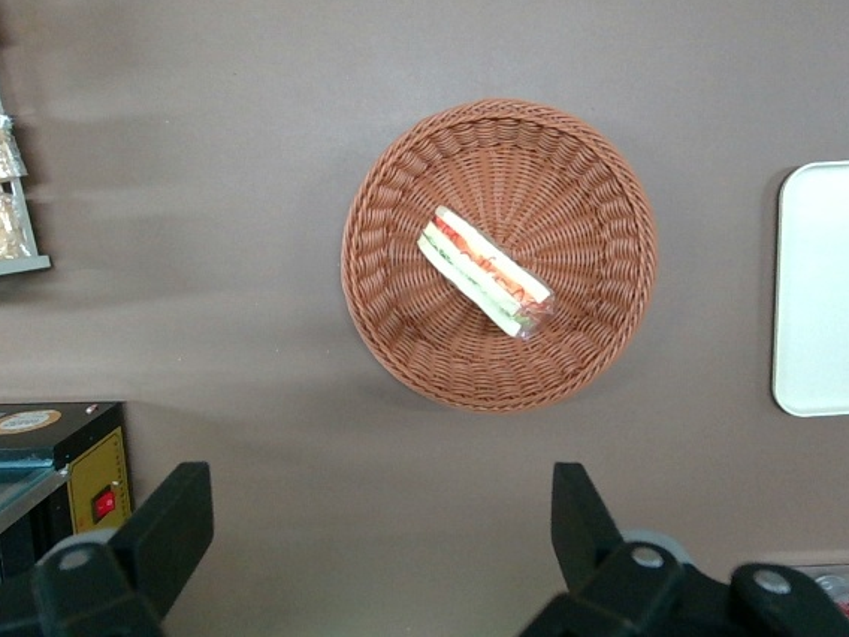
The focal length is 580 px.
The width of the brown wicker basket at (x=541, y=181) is 29.3 cm.
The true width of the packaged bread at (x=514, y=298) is 4.9 cm.
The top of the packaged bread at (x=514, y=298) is 11.6 cm above the tabletop.
